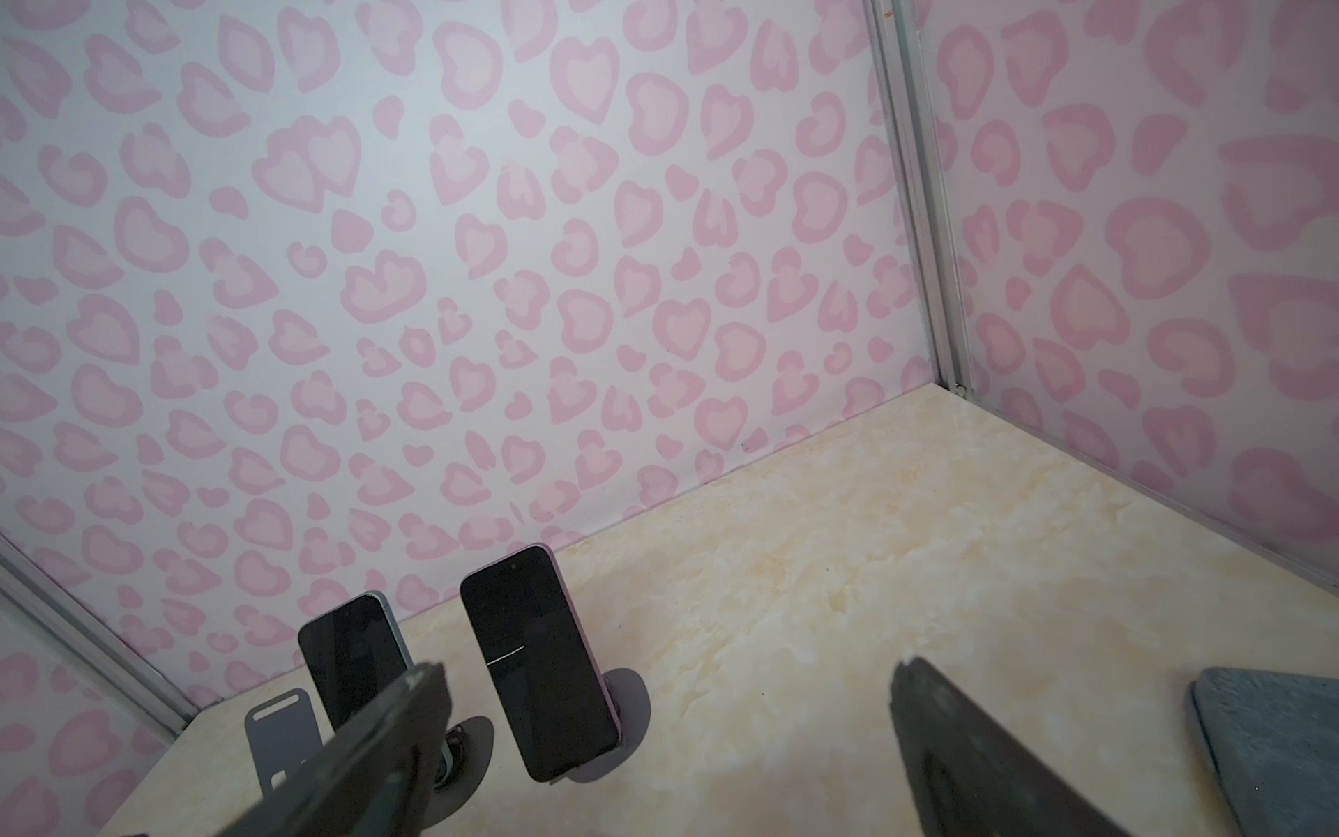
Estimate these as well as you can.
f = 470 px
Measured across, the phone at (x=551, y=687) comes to 7.1 cm.
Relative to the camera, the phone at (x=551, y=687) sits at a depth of 33.0 cm.
